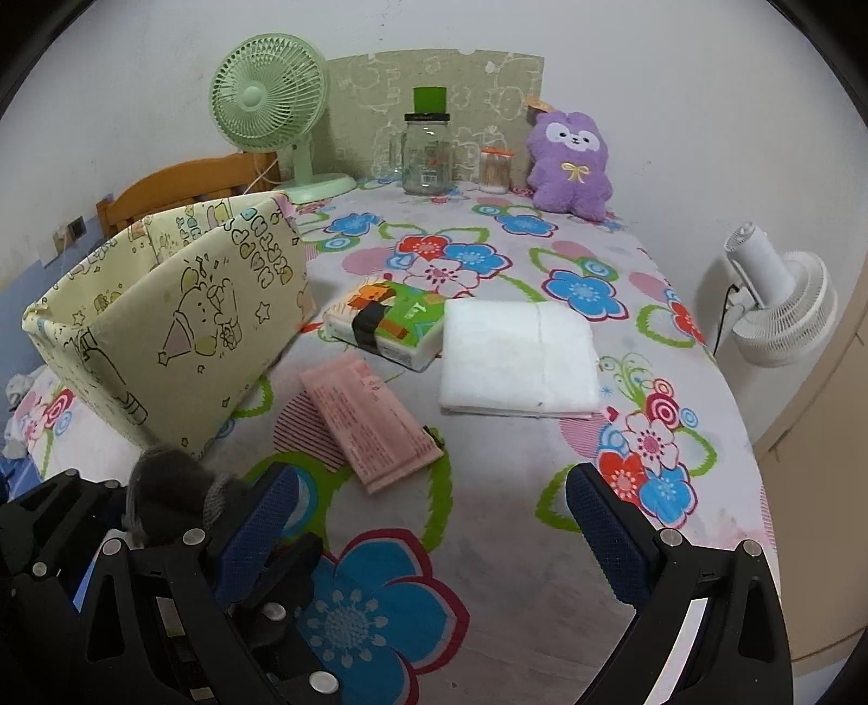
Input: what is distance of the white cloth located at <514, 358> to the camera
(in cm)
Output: Around 17 centimetres
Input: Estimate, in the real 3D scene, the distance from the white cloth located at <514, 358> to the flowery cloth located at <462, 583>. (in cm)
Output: Around 11 centimetres
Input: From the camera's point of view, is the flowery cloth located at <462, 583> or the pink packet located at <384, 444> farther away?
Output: The pink packet
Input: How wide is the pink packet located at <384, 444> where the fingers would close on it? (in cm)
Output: Around 4 centimetres
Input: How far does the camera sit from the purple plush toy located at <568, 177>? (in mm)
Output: Around 407 millimetres
